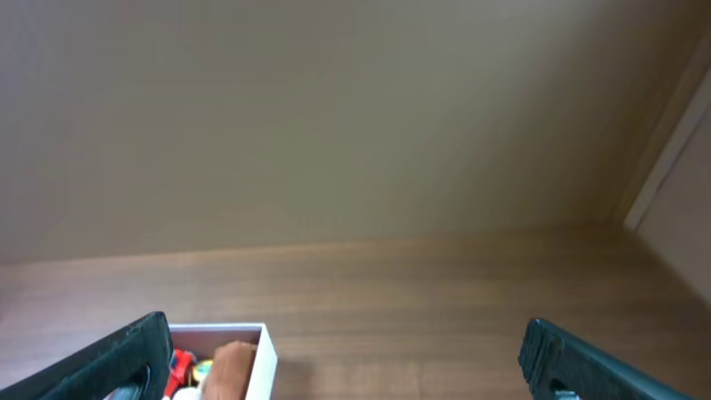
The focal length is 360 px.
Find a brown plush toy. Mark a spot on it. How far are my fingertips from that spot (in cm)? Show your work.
Where the fingertips would meet: pixel (351, 331), depth: about 9.5 cm
Brown plush toy: pixel (230, 370), depth: about 46.1 cm
Forward = object depth - fingertip depth = 46.1 - 9.5 = 36.6 cm
Right of the fingertips: about -15.6 cm
Down from the fingertips: about 18.6 cm
Total distance = sqrt(forward^2 + right^2 + down^2) = sqrt(36.6^2 + (-15.6)^2 + 18.6^2) = 43.9 cm
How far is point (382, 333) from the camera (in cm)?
58.2
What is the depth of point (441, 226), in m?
0.751
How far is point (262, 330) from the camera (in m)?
0.497
